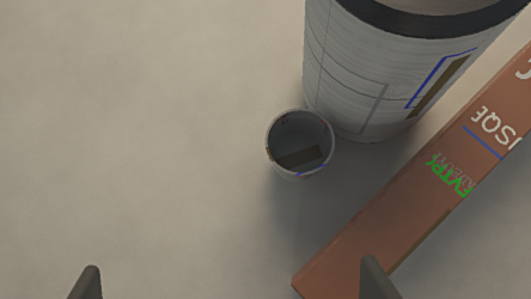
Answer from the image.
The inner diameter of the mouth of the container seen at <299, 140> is 2.9 centimeters.
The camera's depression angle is 77 degrees.
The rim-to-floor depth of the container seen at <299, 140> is 3.2 centimeters.
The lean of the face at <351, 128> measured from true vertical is 0 degrees.
